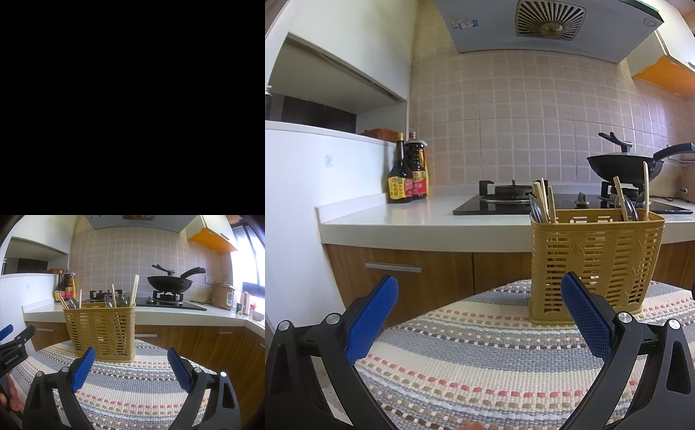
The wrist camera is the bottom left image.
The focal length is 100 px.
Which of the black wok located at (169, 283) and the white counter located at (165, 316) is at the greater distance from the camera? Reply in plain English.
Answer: The black wok, by depth.
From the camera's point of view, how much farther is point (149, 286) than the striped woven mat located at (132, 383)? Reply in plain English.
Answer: The gap is 69.4 centimetres.
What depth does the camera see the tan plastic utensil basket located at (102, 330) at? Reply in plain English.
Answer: The tan plastic utensil basket located at (102, 330) sits about 22.7 centimetres away.
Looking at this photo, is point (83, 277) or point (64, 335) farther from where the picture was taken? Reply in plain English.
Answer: The more distant is point (83, 277).
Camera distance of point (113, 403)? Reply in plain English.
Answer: Looks like 14.4 centimetres.
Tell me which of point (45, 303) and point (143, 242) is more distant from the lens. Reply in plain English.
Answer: Looks like point (143, 242).
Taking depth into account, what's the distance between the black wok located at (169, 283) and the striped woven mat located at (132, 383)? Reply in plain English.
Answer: Around 52.2 centimetres, point to point.
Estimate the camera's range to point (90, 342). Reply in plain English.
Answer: The depth is 24.4 centimetres.
